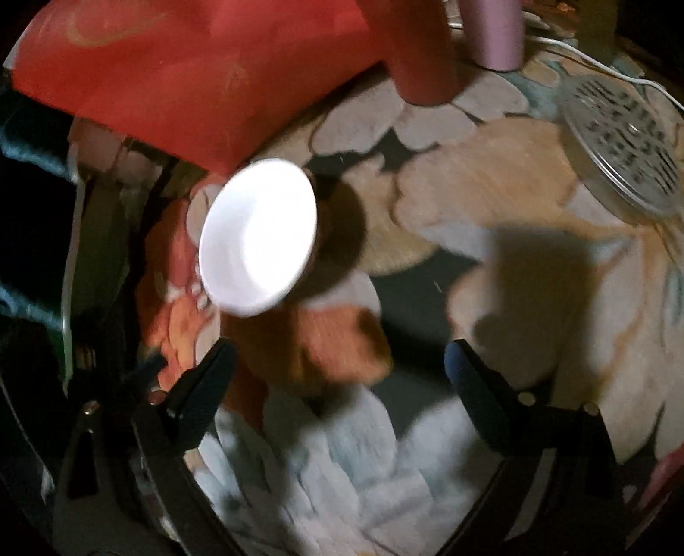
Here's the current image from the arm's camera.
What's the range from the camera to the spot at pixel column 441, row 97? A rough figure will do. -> 178 mm
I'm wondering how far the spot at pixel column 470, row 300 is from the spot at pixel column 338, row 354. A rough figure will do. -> 99 mm
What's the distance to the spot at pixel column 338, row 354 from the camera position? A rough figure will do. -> 187 mm
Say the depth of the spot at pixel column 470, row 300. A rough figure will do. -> 157 mm
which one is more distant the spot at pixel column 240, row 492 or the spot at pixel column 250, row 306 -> the spot at pixel column 240, row 492
